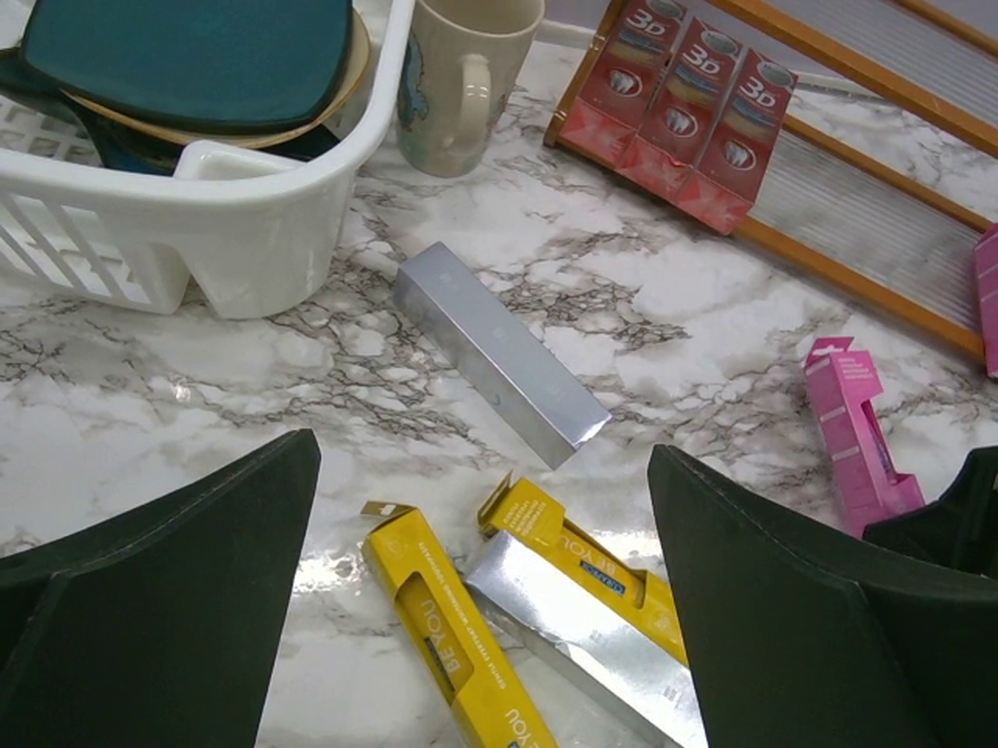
Measured against the silver box at (x=490, y=346) and the red carton at (x=608, y=109), the gripper tips sit closer to the silver box.
Relative to my fingers, the pink-and-silver carton at (x=844, y=382) is on my right.
Relative to the camera, the pink-and-silver carton at (x=844, y=382) sits at a depth of 440 millimeters.
